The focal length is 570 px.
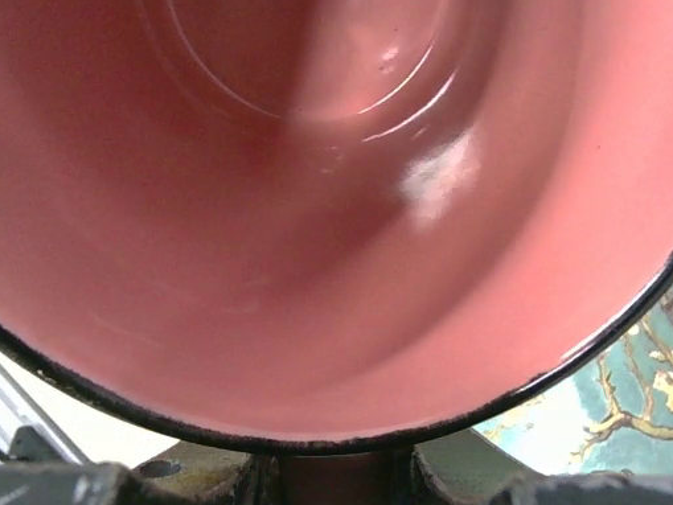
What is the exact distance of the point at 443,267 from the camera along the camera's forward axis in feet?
0.315

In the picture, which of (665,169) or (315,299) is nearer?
(665,169)

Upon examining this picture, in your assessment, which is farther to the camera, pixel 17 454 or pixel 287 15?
pixel 17 454

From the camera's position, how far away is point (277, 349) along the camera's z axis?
8.9 cm

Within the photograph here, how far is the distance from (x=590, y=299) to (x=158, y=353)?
60 millimetres

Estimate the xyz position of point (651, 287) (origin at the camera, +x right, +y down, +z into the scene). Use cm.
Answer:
(3.8, 0.4, 6.7)

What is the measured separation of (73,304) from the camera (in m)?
0.079

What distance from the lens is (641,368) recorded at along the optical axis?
0.274 metres

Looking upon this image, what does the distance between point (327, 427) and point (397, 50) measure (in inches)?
3.49

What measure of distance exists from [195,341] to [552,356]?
51 mm

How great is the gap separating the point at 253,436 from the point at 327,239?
0.147ft

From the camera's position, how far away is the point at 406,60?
13.0cm

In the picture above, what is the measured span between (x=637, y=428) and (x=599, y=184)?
0.792ft

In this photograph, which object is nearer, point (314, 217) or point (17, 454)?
point (314, 217)

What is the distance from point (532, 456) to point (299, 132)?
242 mm

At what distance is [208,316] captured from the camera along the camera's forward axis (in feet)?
0.301

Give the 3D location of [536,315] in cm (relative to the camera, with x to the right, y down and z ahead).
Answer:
(2.8, 0.9, 7.8)

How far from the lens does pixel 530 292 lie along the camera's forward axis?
8.1cm

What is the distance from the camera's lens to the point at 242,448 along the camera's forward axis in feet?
0.246

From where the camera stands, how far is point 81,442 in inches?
19.65

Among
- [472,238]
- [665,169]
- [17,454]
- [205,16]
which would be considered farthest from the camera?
[17,454]

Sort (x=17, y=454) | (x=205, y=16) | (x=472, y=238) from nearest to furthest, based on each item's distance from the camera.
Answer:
(x=472, y=238)
(x=205, y=16)
(x=17, y=454)

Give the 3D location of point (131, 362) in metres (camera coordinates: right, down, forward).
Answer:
(-0.028, 0.015, 0.078)
